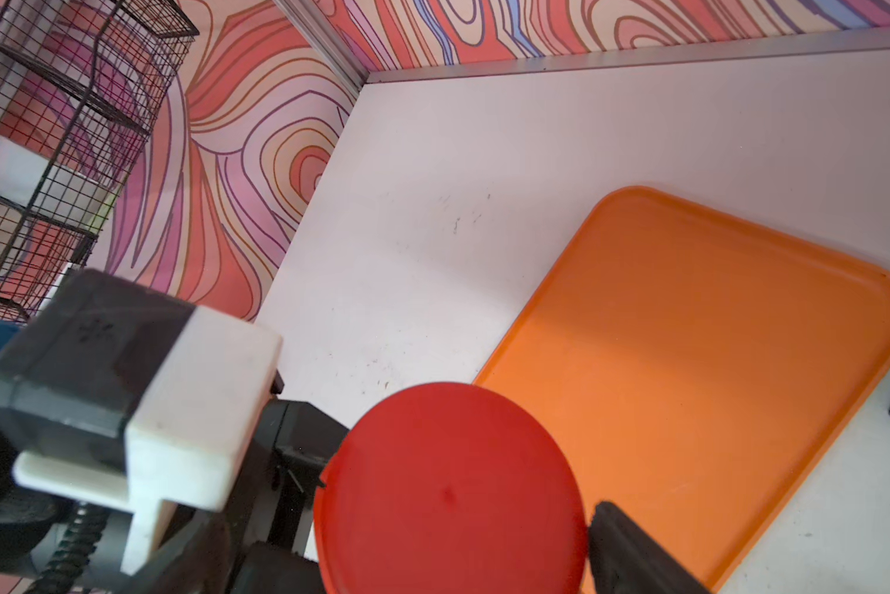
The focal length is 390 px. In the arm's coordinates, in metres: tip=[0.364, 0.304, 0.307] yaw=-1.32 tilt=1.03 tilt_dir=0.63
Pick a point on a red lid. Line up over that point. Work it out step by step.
Red lid: pixel (452, 534)
Where the gripper would land: (415, 525)
Gap right in the picture ~ 0.011 m
Gap up in the picture ~ -0.002 m
Picture right, in the arm's axes = (cos(yaw), sin(yaw)) = (cos(-1.32), sin(-1.32)) = (0.248, -0.969)
Picture up, in the arm's axes = (-sin(yaw), cos(yaw)) = (0.969, 0.248)
Move = gap right * picture right + gap up * picture up = 0.011 * (0.248, -0.969) + (-0.002) * (0.969, 0.248) = (0.001, -0.011) m
Target = tip + move = (0.364, 0.304) + (0.001, -0.011) = (0.365, 0.293) m
Length of the move = sqrt(0.001**2 + (-0.011)**2) = 0.011 m
Already lined up (within 0.02 m)? 0.011 < 0.02, so yes
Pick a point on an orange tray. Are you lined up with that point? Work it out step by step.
Orange tray: pixel (703, 341)
Where the gripper would land: (415, 525)
Gap right in the picture ~ 0.101 m
Gap up in the picture ~ 0.119 m
Picture right, in the arm's axes = (cos(yaw), sin(yaw)) = (cos(-1.32), sin(-1.32)) = (0.248, -0.969)
Picture up, in the arm's axes = (-sin(yaw), cos(yaw)) = (0.969, 0.248)
Move = gap right * picture right + gap up * picture up = 0.101 * (0.248, -0.969) + 0.119 * (0.969, 0.248) = (0.140, -0.068) m
Target = tip + move = (0.364, 0.304) + (0.140, -0.068) = (0.504, 0.236) m
Length of the move = sqrt(0.140**2 + (-0.068)**2) = 0.156 m
Lined up (within 0.02 m)? 0.156 >= 0.02, so no
